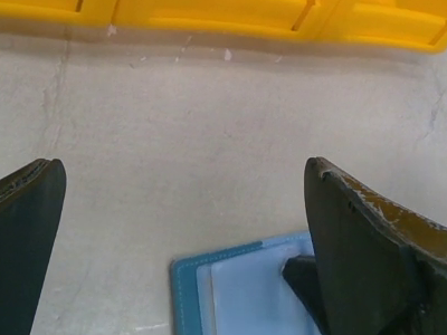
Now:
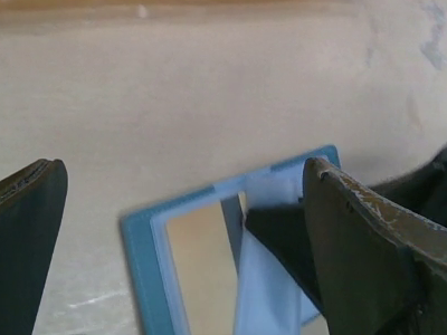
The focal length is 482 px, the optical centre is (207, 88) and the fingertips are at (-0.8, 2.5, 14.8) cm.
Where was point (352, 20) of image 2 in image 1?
[420, 82]
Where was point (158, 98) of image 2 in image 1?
[233, 138]
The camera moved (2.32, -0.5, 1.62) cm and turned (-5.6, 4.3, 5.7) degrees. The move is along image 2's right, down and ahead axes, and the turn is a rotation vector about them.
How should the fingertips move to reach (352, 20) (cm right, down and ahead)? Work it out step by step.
Same point in image 1: (420, 82)
Lens distortion: small
With the camera's turn undone = (420, 82) rotated by (5.6, -4.3, -5.7) degrees = (376, 17)
Disparity in x = 376 - 352 = 24 px
Pixels from centre = 376 - 207 = 169 px
Depth = (focal length * move right - pixels from centre * move ahead) / disparity = (482 * 2.32 - 169 * 1.62) / 24 = (1118.24 - 273.78) / 24 = 844.46 / 24 = 35.2 cm
Right of the camera = (x - centre x) * depth / focal length = (352 - 207) * 35.2 / 482 = 10.6 cm
Down from the camera = (y - centre y) * depth / focal length = (20 - 88) * 35.2 / 482 = -5.0 cm
Offset = (right, down, depth) - fingertips = (10.6, -5.0, 35.2) - (-0.8, 2.5, 14.8) = (11.4, -7.5, 20.4) cm
If I closed now, would that point be between the fingertips? no
